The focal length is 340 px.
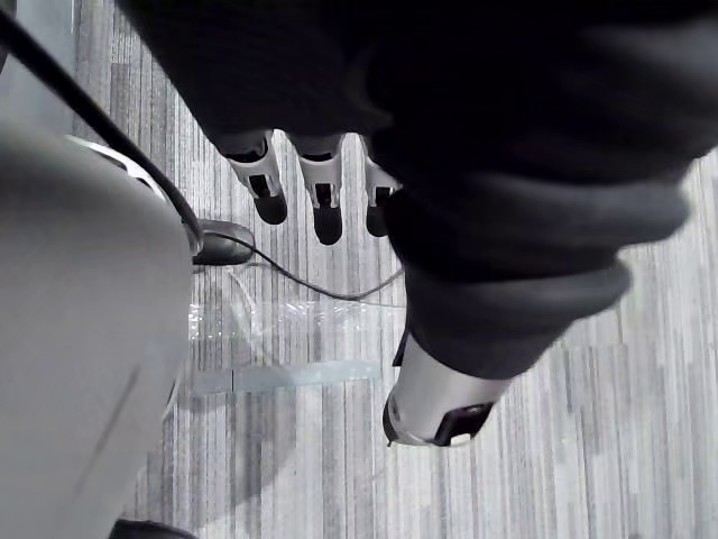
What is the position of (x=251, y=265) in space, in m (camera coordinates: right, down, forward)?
(-0.220, -0.029, 0.633)

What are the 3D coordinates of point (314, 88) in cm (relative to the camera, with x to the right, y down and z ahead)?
(-1.0, -3.5, 6.2)

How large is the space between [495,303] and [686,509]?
131.6cm

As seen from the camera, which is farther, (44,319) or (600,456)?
(600,456)

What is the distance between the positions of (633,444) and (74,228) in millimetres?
1149

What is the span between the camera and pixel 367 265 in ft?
2.281

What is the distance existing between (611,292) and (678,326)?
1.154m

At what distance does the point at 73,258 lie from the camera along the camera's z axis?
140mm

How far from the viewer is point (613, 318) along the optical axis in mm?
855

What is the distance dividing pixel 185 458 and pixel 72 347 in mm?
571

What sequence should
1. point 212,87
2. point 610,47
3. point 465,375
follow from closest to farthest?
point 610,47 → point 212,87 → point 465,375

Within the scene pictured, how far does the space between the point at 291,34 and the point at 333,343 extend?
644 millimetres

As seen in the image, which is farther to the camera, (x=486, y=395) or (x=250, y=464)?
(x=250, y=464)

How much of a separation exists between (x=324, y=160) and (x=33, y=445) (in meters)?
0.132

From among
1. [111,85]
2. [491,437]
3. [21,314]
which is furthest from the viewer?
[491,437]

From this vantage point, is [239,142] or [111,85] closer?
[239,142]

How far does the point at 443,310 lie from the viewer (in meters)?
0.073

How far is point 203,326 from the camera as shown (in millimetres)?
603

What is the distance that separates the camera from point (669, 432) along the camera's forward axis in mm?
888

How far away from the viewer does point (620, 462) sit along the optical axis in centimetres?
84.4

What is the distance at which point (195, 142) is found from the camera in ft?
2.030

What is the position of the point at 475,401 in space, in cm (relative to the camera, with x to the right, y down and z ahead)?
(3.2, 3.6, 10.2)

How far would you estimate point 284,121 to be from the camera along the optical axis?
8.9 cm
